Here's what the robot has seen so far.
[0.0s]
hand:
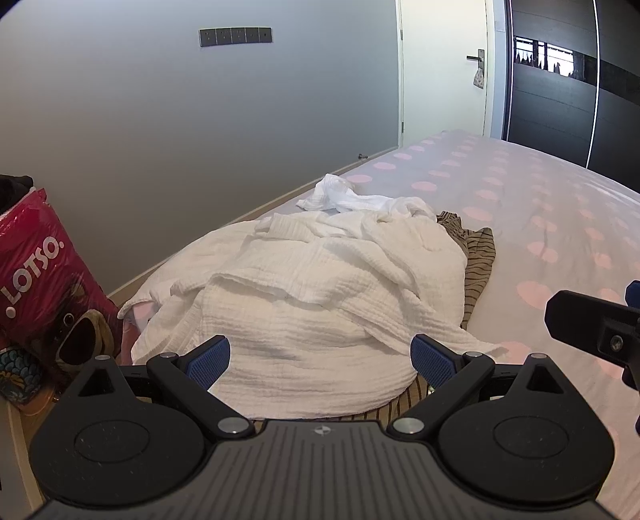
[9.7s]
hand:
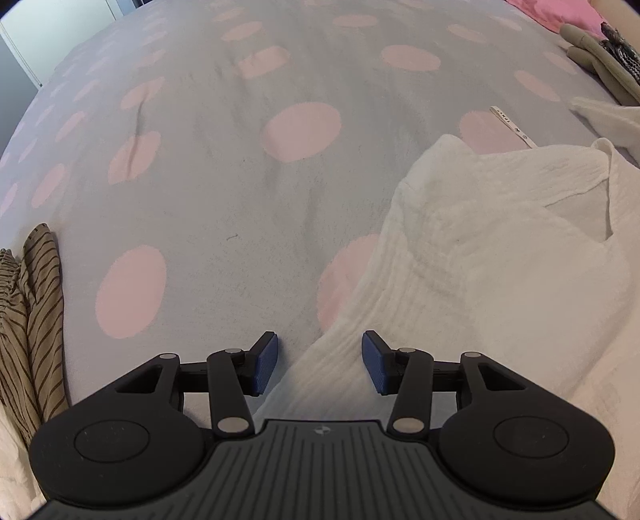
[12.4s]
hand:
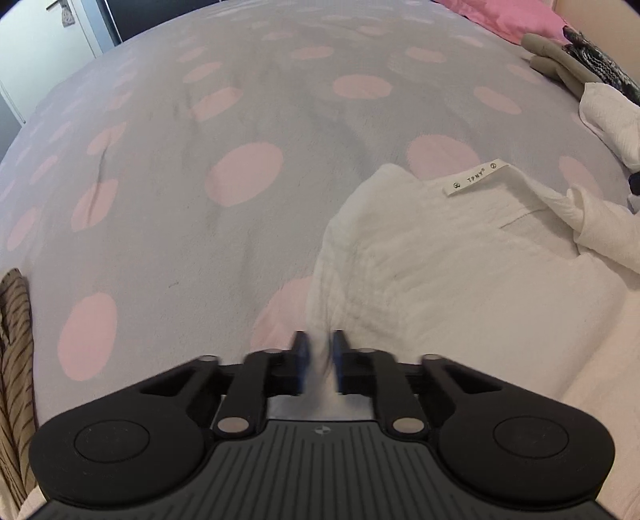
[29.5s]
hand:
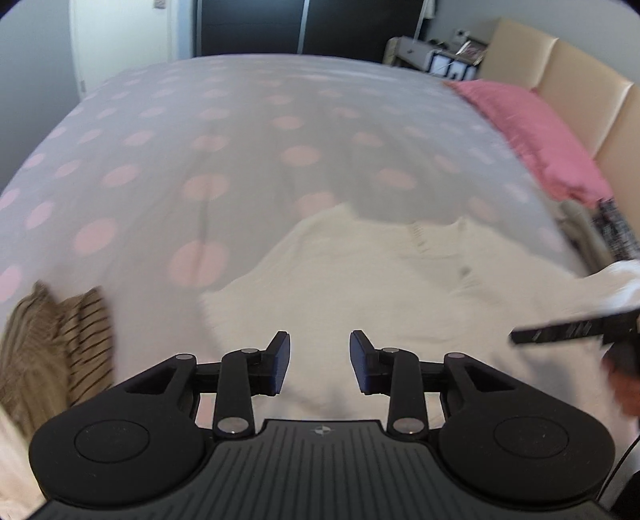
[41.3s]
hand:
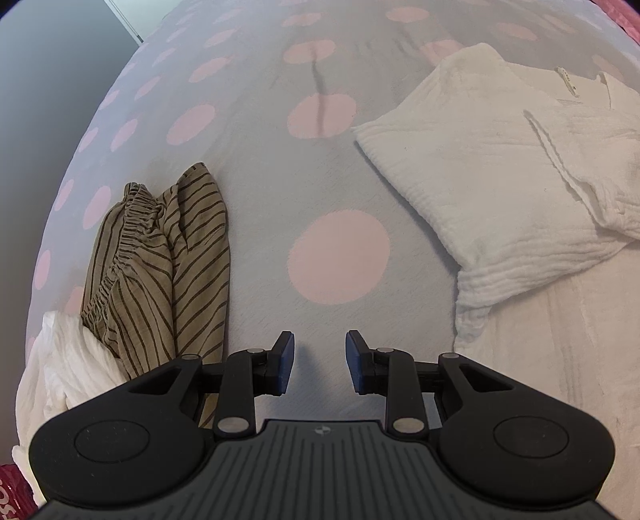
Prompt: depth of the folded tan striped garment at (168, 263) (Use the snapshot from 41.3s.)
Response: Approximately 22.5 cm.

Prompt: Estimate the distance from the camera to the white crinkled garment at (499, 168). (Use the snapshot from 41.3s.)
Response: Approximately 20.9 cm.

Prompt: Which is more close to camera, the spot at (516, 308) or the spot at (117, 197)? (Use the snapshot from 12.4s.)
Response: The spot at (516, 308).

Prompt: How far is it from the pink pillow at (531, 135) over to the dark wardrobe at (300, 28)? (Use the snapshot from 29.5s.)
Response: Approximately 182.9 cm.

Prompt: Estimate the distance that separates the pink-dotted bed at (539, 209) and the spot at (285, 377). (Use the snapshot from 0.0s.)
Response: Approximately 76.0 cm.

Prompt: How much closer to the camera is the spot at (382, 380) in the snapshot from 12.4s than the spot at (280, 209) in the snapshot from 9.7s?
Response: 12.3 cm.

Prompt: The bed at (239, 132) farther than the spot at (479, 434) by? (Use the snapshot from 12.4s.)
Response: Approximately 22.0 cm.

